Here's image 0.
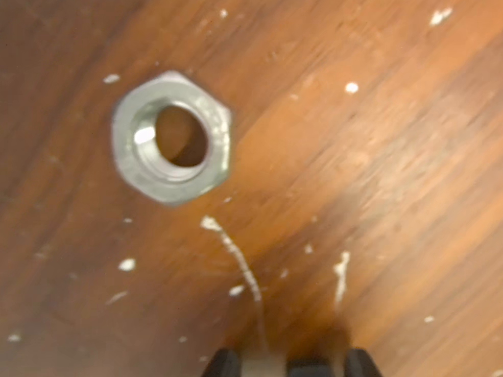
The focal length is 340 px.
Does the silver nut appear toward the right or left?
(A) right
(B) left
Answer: (B)
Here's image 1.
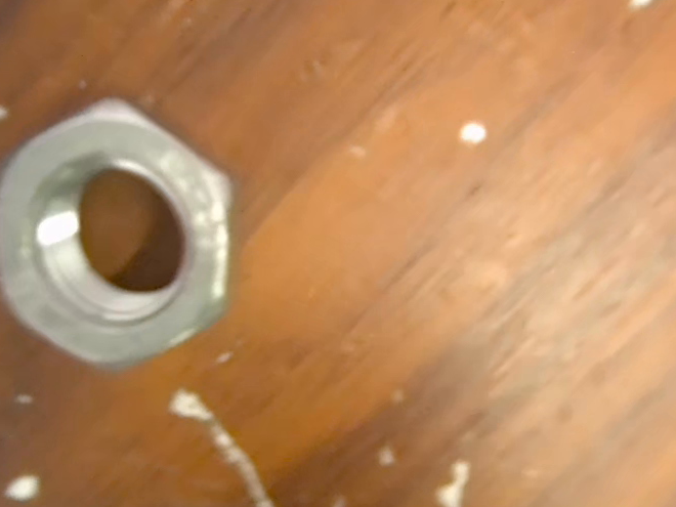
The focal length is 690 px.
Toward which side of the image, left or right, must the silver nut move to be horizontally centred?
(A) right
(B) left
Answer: (A)
